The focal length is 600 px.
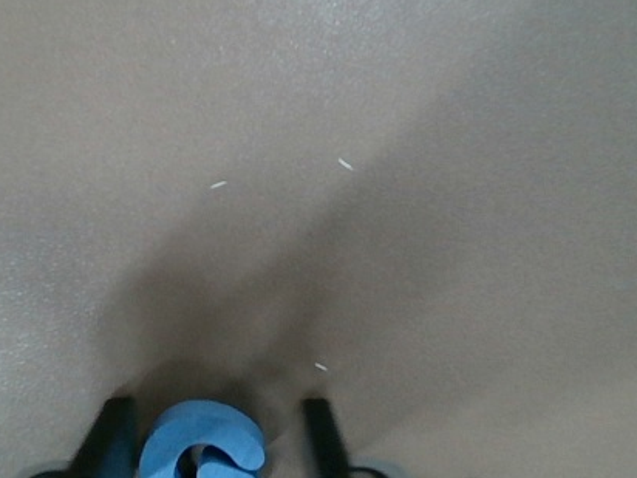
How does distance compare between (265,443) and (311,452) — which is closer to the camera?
(311,452)

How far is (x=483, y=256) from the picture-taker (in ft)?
0.51

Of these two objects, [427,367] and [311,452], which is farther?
[427,367]

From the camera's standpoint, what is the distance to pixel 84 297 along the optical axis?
14.8 centimetres

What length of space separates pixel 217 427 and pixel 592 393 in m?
0.10

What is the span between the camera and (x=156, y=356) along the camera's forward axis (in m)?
0.15

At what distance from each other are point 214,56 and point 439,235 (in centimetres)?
7.1

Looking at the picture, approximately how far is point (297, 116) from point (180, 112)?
0.03 m

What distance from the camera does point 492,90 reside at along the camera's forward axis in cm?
14.7

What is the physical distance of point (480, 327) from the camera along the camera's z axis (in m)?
0.16

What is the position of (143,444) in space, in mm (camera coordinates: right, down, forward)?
(-46, 54, 156)

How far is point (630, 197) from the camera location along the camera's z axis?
15.4 centimetres

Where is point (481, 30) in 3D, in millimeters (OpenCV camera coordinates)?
(38, -50, 144)

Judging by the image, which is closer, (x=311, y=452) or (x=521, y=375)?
(x=311, y=452)

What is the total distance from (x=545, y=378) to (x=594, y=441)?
2.2 cm

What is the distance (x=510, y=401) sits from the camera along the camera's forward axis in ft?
0.53

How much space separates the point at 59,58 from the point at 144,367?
3.17 inches

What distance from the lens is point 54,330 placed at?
0.15 metres

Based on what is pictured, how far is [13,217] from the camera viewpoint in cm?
14.3

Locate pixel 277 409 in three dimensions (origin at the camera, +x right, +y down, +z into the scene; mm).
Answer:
(-11, 44, 158)

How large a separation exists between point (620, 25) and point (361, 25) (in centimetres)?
6.1
